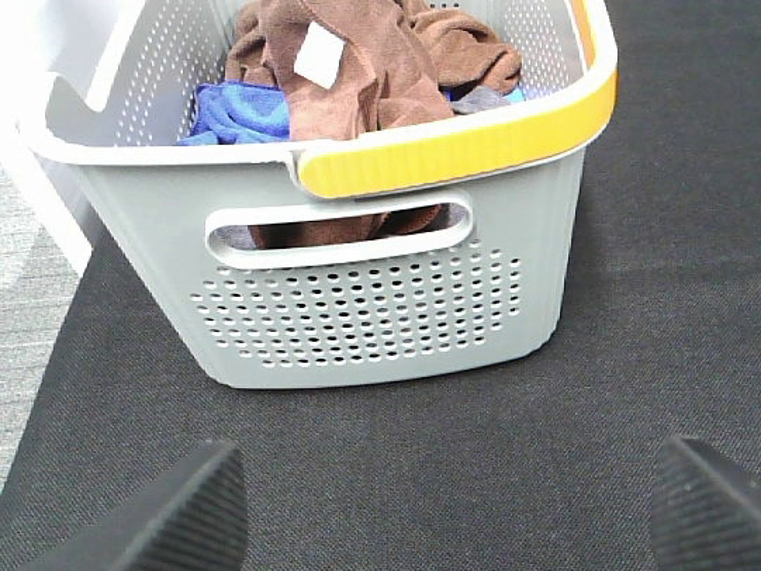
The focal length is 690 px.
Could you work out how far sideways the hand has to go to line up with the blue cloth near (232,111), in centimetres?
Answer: Left by 14.3 centimetres.
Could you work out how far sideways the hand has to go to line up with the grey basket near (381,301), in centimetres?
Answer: Left by 3.1 centimetres.
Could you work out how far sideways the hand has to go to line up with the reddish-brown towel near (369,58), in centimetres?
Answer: Left by 4.7 centimetres.
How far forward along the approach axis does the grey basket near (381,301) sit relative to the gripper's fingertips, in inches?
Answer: 9.4 inches.
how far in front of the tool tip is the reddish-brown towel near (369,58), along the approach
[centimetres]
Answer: 40.0 centimetres.
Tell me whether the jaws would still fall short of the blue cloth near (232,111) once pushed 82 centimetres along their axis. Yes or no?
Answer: No.
